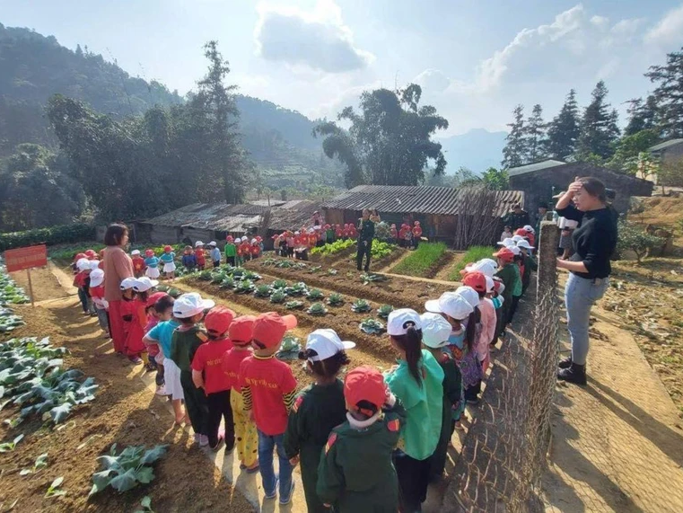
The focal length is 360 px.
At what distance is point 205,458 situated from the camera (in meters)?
3.84

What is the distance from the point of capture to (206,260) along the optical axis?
2022 centimetres

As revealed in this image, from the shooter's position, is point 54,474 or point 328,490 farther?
point 54,474

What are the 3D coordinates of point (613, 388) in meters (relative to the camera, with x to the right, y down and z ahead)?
(3.70, 1.79, 4.77)

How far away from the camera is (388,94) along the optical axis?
1562 inches

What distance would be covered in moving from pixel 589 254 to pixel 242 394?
13.2ft

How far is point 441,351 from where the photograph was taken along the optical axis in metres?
3.15

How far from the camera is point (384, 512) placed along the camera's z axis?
93.4 inches

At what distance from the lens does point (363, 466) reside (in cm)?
228

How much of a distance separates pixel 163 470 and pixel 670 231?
18.2m

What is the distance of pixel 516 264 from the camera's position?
6.29 metres

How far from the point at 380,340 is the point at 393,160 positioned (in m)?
36.3

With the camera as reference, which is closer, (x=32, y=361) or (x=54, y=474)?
(x=54, y=474)

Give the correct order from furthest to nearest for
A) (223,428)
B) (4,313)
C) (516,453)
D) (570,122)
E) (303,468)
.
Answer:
(570,122), (4,313), (223,428), (516,453), (303,468)

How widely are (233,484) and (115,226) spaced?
4.40m

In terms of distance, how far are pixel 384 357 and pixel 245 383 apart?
3856mm

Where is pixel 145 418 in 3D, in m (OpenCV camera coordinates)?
(-2.40, 1.99, 4.49)

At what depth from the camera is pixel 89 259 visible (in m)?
9.45

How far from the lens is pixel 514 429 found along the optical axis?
3.71 meters

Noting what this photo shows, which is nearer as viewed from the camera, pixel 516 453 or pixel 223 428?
pixel 516 453

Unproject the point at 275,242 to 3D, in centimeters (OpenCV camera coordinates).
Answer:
(-314, -70, 1741)

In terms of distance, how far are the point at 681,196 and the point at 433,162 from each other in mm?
24497

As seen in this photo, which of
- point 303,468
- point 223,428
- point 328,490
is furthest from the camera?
point 223,428
